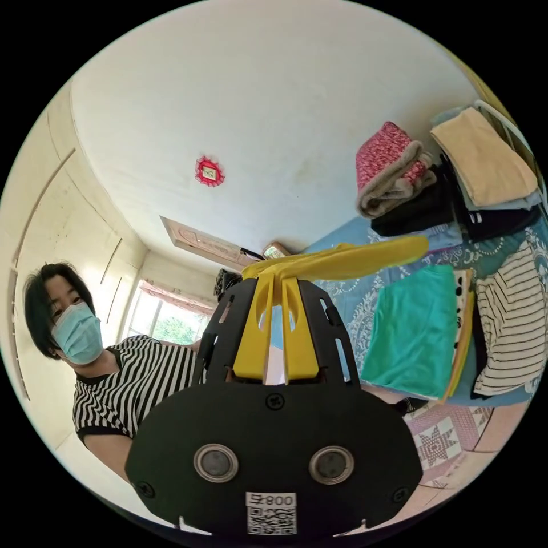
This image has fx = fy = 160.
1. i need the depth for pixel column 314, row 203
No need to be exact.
1.12 metres.
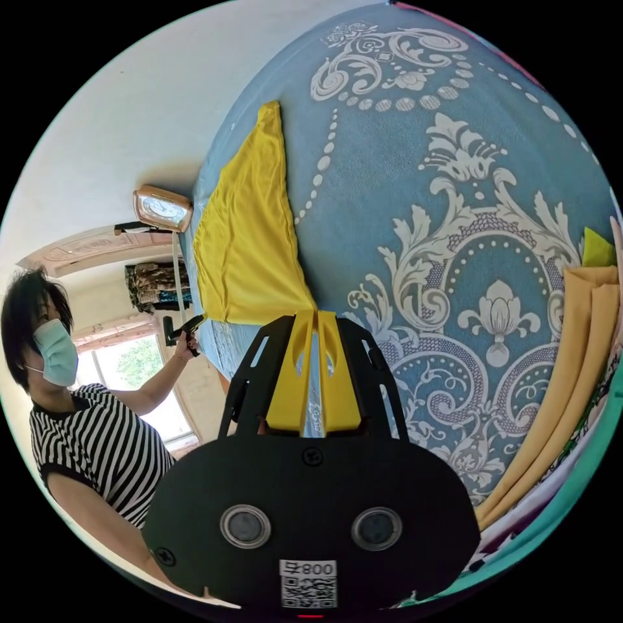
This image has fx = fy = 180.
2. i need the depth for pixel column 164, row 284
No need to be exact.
1.92 metres.
